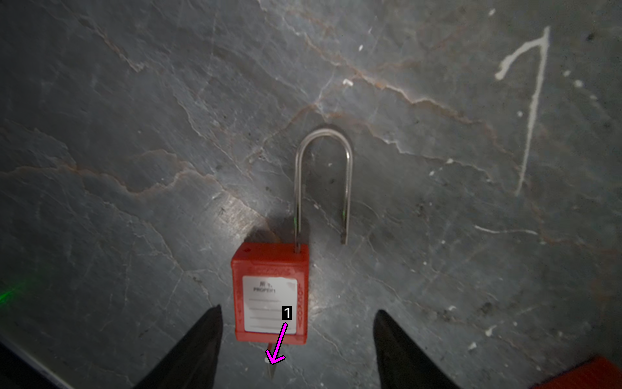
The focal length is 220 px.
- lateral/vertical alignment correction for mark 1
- 15 millimetres to the left / 68 millimetres down.
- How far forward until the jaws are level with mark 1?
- 20 millimetres.
